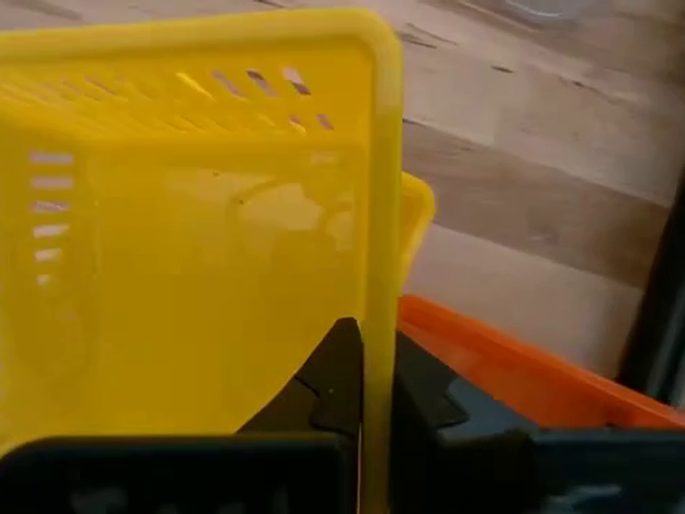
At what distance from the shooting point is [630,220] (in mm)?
248

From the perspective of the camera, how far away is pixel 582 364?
25.4cm

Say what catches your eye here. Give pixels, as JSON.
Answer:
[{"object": "yellow basket", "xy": [140, 214]}]

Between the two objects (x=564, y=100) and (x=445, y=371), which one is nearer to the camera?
(x=445, y=371)

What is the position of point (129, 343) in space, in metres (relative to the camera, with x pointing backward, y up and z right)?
(-0.172, -0.033, -0.082)

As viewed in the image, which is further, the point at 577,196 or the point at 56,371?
the point at 577,196

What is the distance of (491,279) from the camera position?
0.793 feet

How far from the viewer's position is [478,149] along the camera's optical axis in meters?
0.235

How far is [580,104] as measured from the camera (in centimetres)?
23.9

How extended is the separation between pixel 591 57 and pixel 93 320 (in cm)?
26.2

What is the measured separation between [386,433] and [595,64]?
0.236 m

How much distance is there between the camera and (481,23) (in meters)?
0.229

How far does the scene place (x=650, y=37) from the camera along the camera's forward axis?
240 mm

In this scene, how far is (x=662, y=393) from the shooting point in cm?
23.7

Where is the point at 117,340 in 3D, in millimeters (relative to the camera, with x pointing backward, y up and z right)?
(-172, -32, -87)

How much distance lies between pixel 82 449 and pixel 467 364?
0.175 m

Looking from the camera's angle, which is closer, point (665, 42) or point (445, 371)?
point (445, 371)

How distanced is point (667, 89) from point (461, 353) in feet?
0.591
